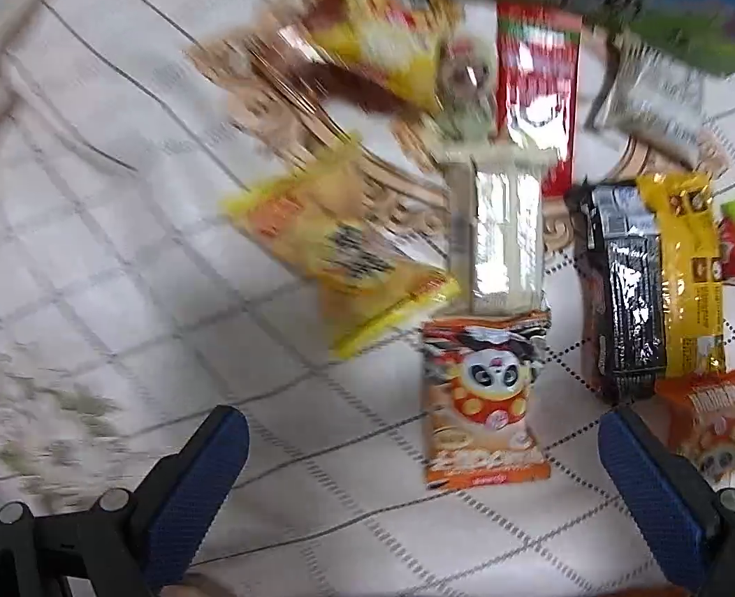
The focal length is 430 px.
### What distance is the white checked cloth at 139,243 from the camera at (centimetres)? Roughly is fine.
Approximately 21 centimetres.

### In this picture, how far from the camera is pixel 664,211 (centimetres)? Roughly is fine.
Depth: 20 centimetres.

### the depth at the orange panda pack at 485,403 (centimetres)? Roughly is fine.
Roughly 21 centimetres.

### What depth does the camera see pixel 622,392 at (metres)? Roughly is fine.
The depth is 0.21 metres.

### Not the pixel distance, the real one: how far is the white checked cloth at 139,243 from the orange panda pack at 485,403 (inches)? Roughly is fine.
approx 8 inches

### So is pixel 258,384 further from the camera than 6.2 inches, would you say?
yes

